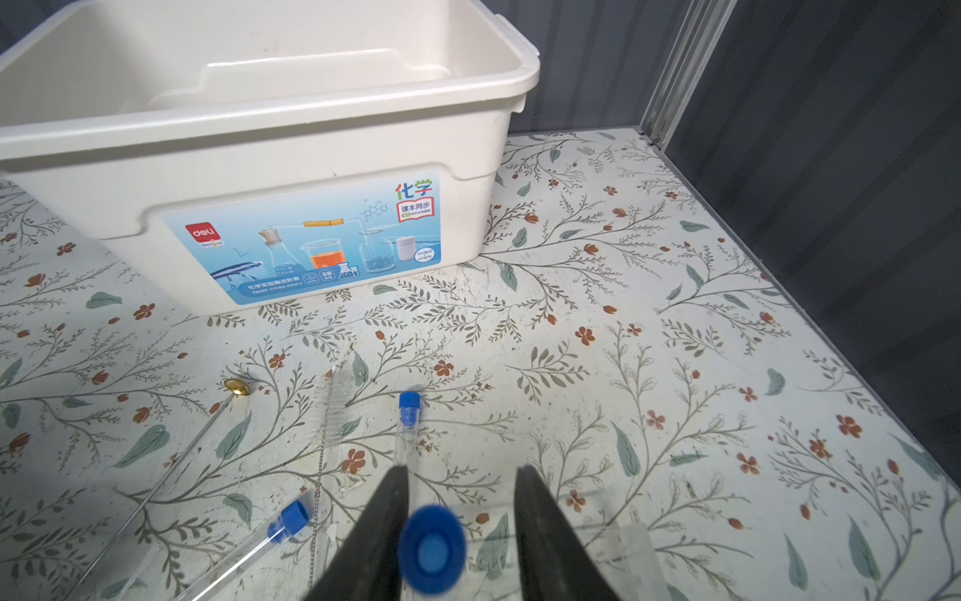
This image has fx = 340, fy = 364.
> Down or up in the picture: which way must the blue plastic lid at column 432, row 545 go to end up at the big white plastic tub at column 208, row 128?
up
> Lateral alignment with the big white plastic tub at column 208, row 128: which direction should the gripper move?
left
> hey, quick one: if someone slid the blue plastic lid over to the big white plastic tub at column 208, row 128, would it be getting closer to the camera or farther from it?
farther
> Consider the blue plastic lid. Is the big white plastic tub at column 208, row 128 to its right or its left in the image?
left
